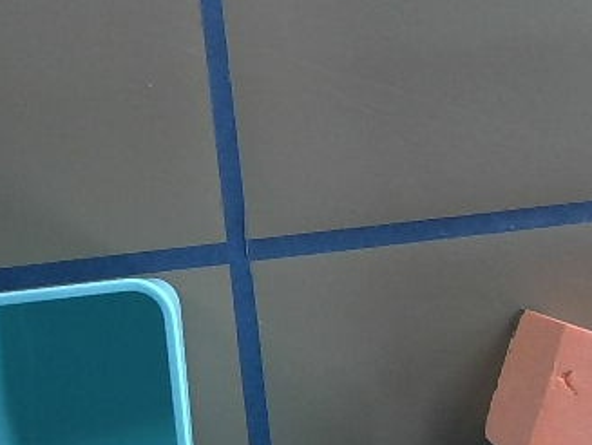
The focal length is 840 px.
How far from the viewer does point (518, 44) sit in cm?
38.5

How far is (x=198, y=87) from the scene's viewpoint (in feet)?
1.240

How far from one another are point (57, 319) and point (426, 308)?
166 millimetres

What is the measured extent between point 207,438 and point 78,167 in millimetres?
135

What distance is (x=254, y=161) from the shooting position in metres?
0.380

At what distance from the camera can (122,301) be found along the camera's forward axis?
37.7 cm

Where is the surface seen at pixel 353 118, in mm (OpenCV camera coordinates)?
(26, -48, 382)

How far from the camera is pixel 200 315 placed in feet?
1.250

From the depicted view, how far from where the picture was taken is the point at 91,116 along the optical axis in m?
0.376

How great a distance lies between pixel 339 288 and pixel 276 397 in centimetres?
5.7

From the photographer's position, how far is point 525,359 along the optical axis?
14.27 inches

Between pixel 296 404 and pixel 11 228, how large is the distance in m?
0.149

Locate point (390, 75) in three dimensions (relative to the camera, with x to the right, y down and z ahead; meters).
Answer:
(0.043, -0.067, 0.382)

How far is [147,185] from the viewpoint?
0.378m

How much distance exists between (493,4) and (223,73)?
128mm

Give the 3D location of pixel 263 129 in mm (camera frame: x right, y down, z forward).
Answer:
(-15, -42, 380)

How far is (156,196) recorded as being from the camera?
1.241ft

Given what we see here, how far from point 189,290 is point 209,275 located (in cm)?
1.1
